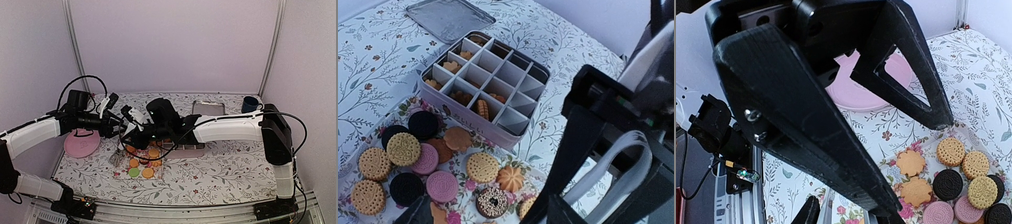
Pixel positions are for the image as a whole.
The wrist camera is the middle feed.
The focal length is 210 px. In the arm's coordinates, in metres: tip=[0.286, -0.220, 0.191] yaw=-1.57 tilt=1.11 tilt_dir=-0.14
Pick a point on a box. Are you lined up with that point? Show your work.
Box: pixel (467, 121)
Spot straight below the gripper: (452, 223)
Gap right in the image ~ 0.008 m
Gap up in the image ~ 0.145 m
Image right, in the arm's axes = (cos(yaw), sin(yaw)) = (cos(-1.57), sin(-1.57)) = (0.001, -1.000)
Image up, in the arm's axes = (-sin(yaw), cos(yaw)) = (1.000, 0.001)
Move = gap right * image right + gap up * image up = 0.008 * (0.001, -1.000) + 0.145 * (1.000, 0.001) = (0.145, -0.008) m
Target = tip + move = (0.286, -0.220) + (0.145, -0.008) = (0.431, -0.228) m
Length of the move = sqrt(0.145**2 + (-0.008)**2) = 0.145 m
Lined up (within 0.02 m)? 0.145 >= 0.02, so no
